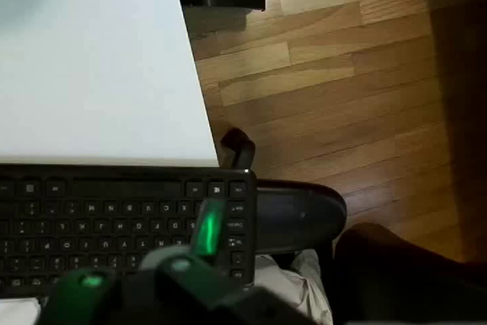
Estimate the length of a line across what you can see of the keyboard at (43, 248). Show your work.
True span ~ 13.5 cm
Edge pixels: (43, 165), (43, 295)
Apparent span = 295 - 165 = 130 px
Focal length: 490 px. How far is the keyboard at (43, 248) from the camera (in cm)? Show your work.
Depth = focal length * true span / apparent span = 490 * 13.5 / 130 = 50.9 cm
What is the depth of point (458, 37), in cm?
138.6
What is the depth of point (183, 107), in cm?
53.5
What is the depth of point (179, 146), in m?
0.54
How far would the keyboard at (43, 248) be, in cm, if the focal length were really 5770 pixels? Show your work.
Depth = focal length * true span / apparent span = 5770 * 13.5 / 130 = 599.2 cm
